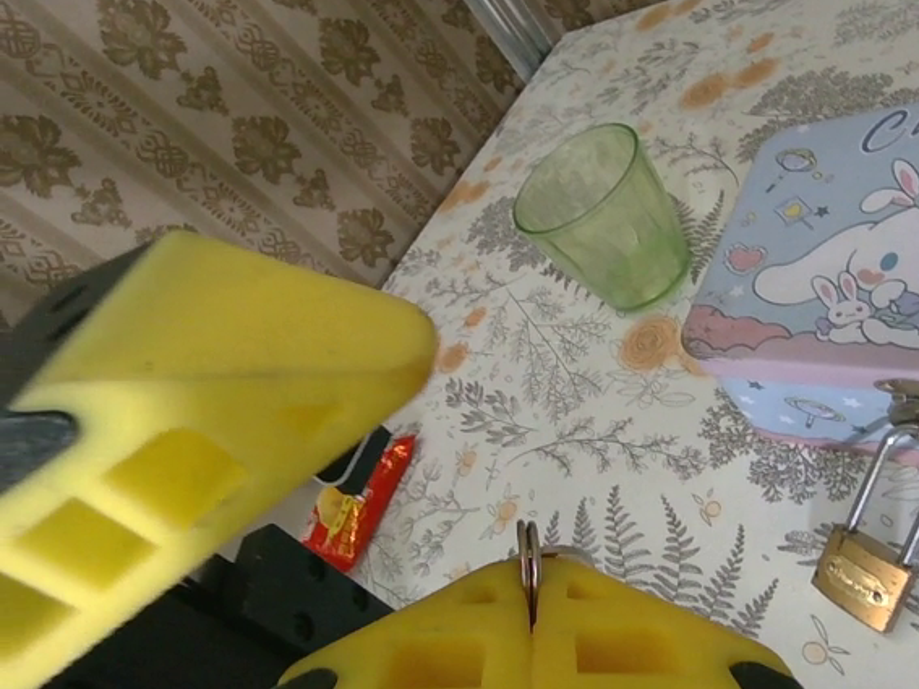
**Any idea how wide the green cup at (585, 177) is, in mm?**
73

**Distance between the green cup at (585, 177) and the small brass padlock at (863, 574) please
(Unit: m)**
0.26

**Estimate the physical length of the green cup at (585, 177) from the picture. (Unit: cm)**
11

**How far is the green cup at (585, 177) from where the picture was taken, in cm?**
38

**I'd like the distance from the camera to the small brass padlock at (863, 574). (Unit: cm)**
22

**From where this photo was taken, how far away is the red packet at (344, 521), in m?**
0.43

